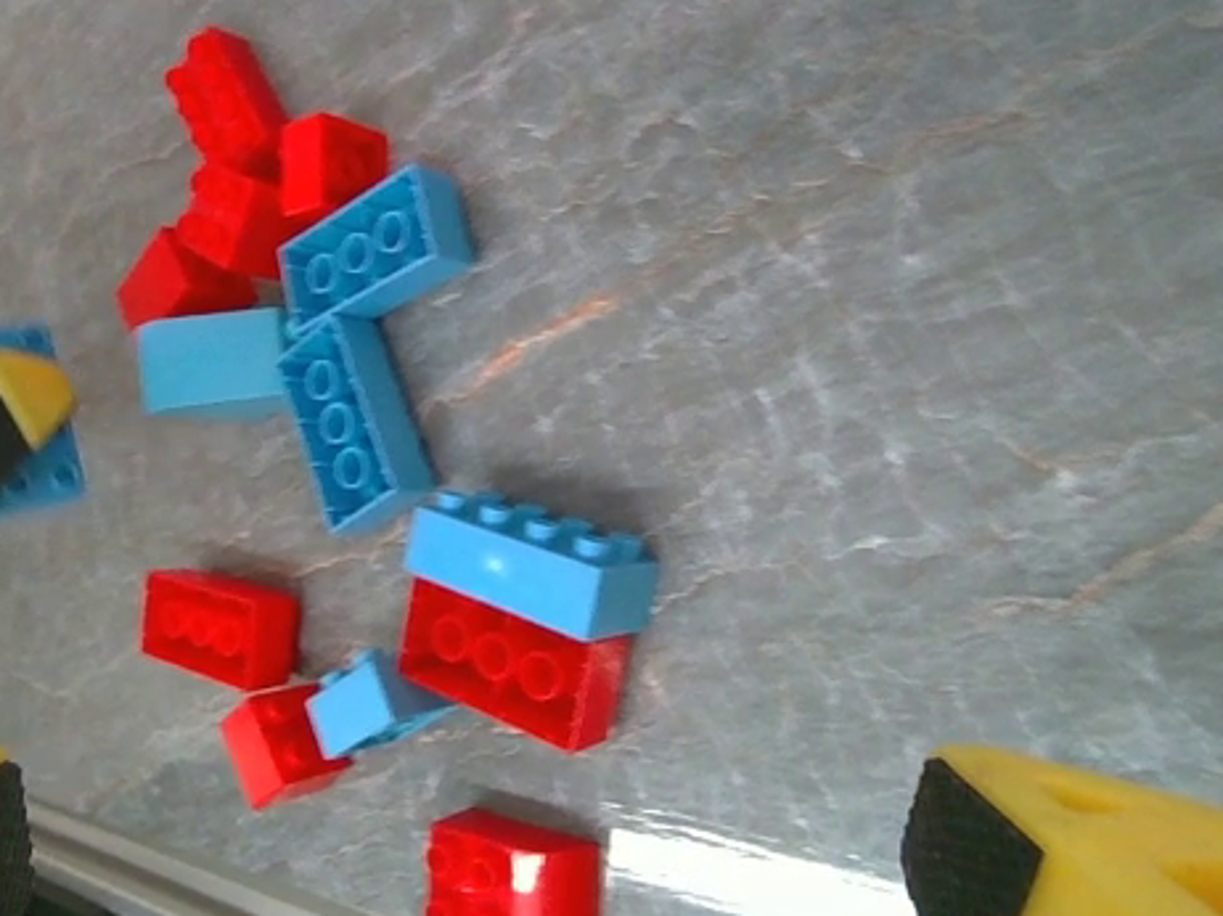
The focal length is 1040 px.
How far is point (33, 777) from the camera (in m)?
0.478
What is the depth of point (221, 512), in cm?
40.1
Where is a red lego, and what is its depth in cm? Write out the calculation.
Pixel: (512, 885)
Opposite edges: (426, 866), (600, 915)
Size in the image = √((600 - 426)² + (915 - 866)²) = 181 px
Physical size ≈ 5.0 cm
Distance = focal length · physical size / size in the image = 1040 · 5.0 / 181 = 28.7 cm
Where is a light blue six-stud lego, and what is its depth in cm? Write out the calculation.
Pixel: (541, 567)
Opposite edges: (414, 527), (652, 602)
Size in the image = √((652 - 414)² + (602 - 527)²) = 250 px
Physical size ≈ 6.9 cm
Distance = focal length · physical size / size in the image = 1040 · 6.9 / 250 = 28.7 cm
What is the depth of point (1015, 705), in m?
0.224
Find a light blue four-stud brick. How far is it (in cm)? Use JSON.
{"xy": [363, 708], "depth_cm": 30.4}
